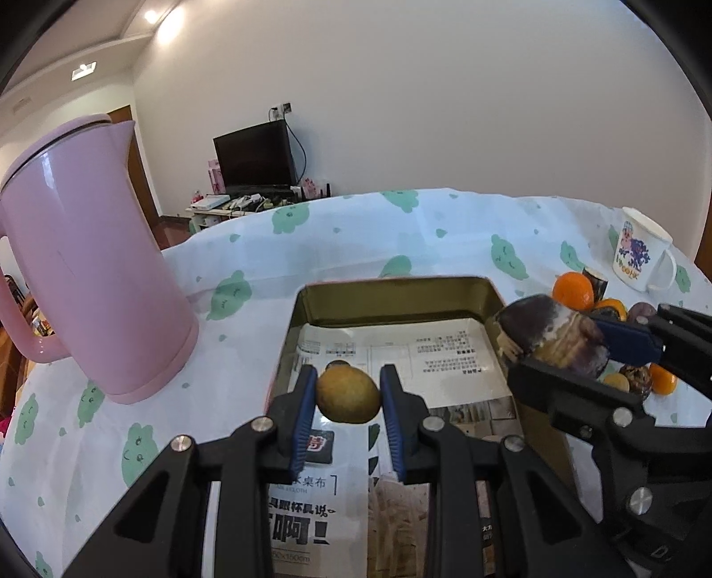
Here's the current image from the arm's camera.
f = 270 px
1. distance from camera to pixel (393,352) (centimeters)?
About 20 centimeters from the camera.
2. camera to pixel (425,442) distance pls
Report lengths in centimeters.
Maybe 7 centimeters.
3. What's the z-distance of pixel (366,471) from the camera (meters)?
Pixel (366,471) sits about 0.13 meters away.
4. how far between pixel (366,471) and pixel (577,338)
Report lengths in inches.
It comes to 5 inches.
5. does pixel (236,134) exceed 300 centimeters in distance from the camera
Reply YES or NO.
NO
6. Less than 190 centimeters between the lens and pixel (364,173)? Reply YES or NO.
YES
